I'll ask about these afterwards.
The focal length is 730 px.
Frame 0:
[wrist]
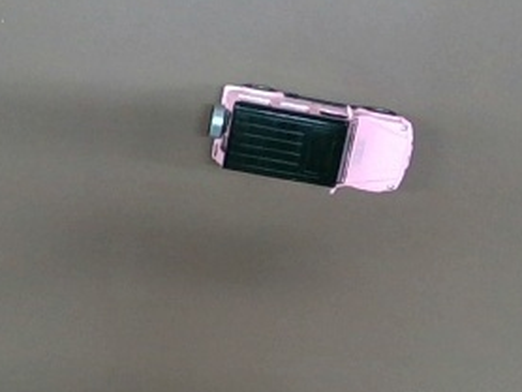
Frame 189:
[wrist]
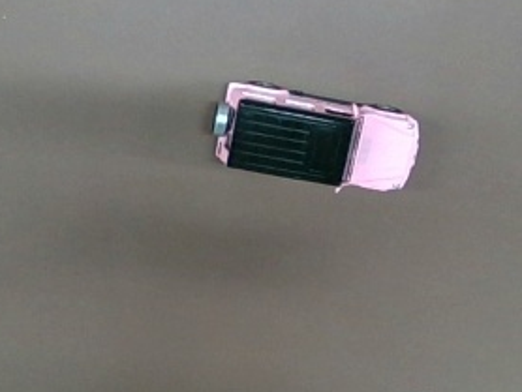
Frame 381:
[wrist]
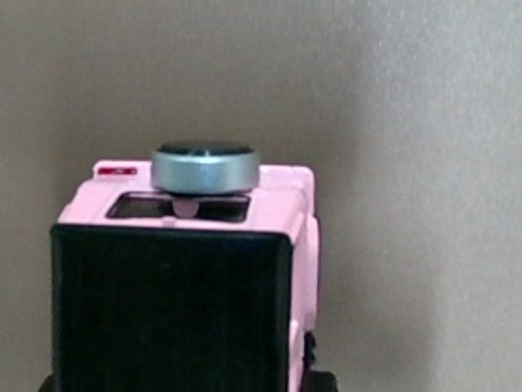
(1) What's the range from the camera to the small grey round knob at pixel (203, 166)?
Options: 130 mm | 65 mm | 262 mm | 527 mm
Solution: 130 mm
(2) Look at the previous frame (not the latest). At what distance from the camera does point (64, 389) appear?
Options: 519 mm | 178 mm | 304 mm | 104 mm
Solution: 519 mm
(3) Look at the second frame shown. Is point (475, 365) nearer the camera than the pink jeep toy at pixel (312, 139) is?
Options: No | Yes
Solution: No
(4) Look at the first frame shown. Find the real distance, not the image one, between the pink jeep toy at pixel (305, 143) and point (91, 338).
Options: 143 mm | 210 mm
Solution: 210 mm
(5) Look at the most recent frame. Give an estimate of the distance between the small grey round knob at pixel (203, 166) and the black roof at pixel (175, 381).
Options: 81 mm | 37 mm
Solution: 37 mm
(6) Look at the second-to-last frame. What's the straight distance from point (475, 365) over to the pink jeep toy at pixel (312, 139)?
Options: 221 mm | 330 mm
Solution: 221 mm
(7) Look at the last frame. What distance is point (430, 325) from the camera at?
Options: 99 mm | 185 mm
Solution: 185 mm
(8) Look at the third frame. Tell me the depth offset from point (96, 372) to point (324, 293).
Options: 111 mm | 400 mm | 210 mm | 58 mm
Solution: 58 mm
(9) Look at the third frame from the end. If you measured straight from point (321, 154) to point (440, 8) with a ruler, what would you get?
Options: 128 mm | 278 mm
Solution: 128 mm
